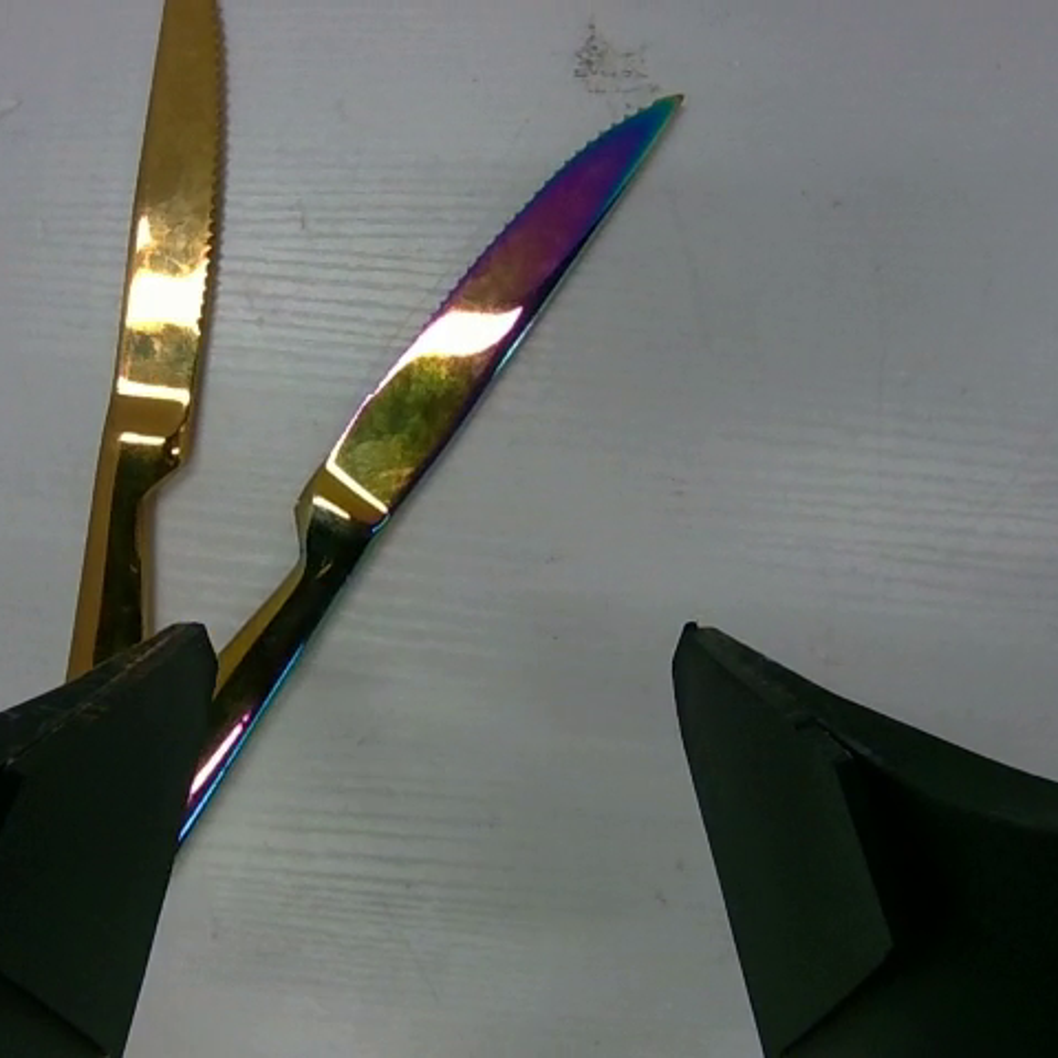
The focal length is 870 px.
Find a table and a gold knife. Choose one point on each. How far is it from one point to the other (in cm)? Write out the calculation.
Table: at (887, 331), depth ≈ 17.7 cm
Gold knife: at (148, 331), depth ≈ 19.0 cm
Difference in the image plane ≈ 15.6 cm
Depth difference = 19.0 − 17.7 = 1.3 cm
Total distance = √(difference in the image plane² + depth difference²) = √(15.6² + 1.3²) = 15.7 cm
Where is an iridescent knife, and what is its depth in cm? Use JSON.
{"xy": [446, 364], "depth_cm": 18.5}
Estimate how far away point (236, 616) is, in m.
0.19
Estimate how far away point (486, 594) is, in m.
0.19
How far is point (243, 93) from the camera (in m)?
0.19
